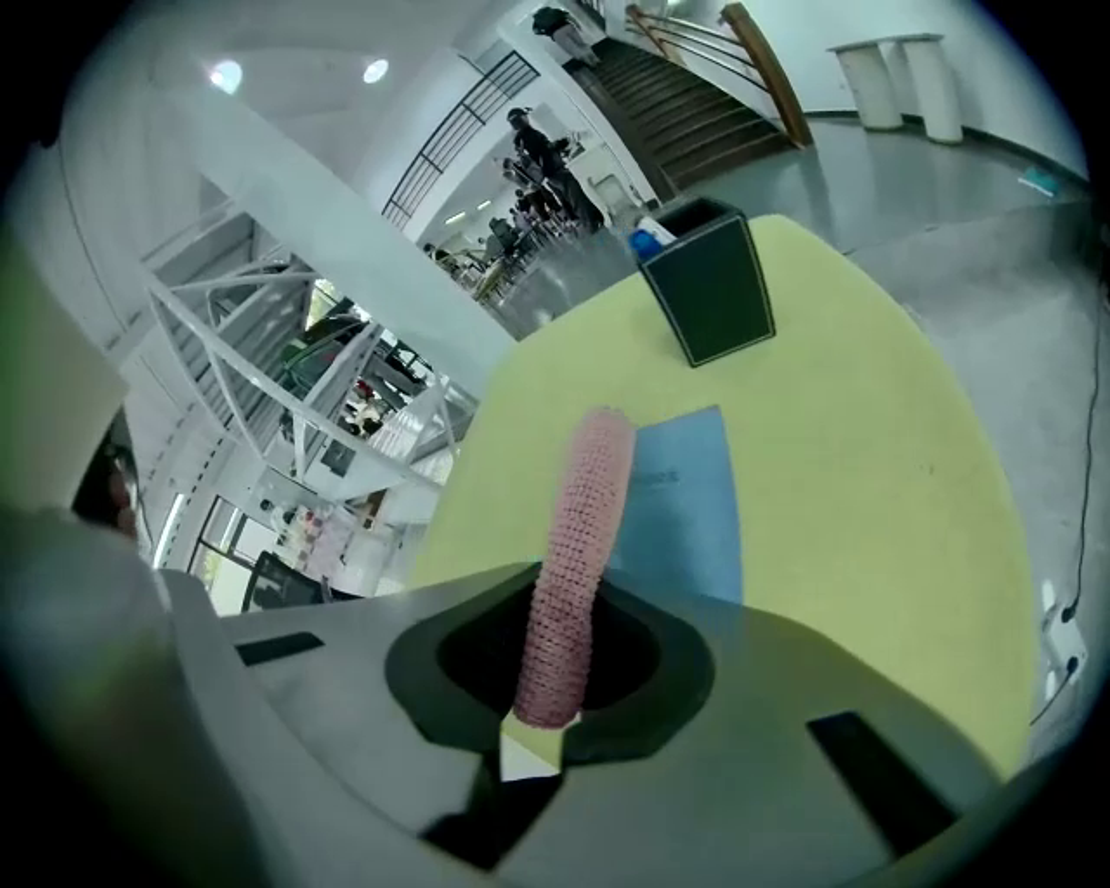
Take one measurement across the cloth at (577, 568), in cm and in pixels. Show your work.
True span ≈ 2.1 cm
Endpoints: (543, 561), (603, 574)
Span in the image = √((603 - 543)² + (574 - 561)²) = 61 px
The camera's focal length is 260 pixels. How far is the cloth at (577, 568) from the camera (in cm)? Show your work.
Distance from the camera = focal length · true span / span in the image = 260 · 2.1 / 61 = 9.0 cm
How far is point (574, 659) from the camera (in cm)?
7.3
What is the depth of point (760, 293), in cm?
15.8
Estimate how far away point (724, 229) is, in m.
0.130
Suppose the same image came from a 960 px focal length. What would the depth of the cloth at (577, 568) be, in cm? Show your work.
Distance from the camera = focal length · true span / span in the image = 960 · 2.1 / 61 = 33.0 cm
